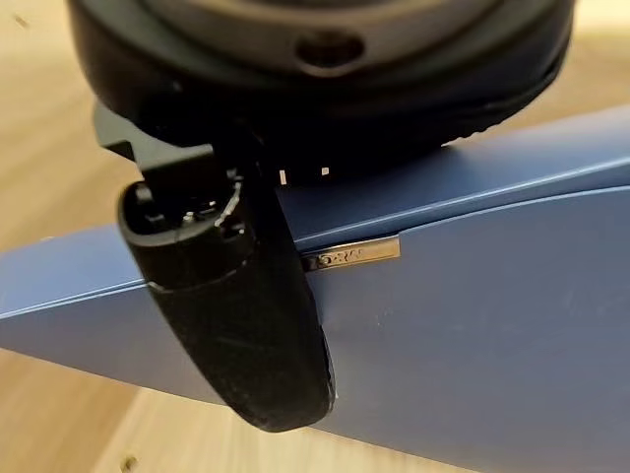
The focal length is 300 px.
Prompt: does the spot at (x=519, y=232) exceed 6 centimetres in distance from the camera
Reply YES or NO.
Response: YES

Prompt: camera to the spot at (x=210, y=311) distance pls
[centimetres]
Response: Around 6.6 centimetres

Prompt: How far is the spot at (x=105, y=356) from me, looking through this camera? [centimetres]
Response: Around 11.0 centimetres

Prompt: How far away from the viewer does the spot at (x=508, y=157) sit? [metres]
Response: Around 0.086 metres

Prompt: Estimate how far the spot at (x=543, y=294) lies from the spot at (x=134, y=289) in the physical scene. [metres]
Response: Around 0.135 metres

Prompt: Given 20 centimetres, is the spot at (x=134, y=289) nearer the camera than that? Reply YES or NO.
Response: YES

